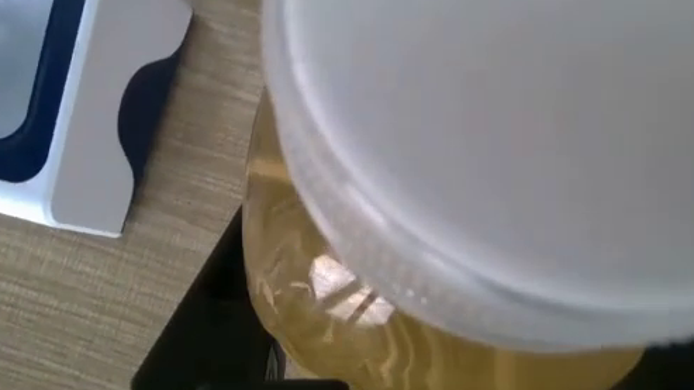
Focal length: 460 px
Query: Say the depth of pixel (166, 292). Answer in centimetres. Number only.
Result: 20.1
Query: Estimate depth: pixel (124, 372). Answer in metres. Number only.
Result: 0.199
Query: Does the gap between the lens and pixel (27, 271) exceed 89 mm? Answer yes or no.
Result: Yes.
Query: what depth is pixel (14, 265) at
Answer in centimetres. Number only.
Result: 20.7
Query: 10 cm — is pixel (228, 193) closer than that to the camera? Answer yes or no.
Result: No.
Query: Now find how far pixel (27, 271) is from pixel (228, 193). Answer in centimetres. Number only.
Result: 9.2
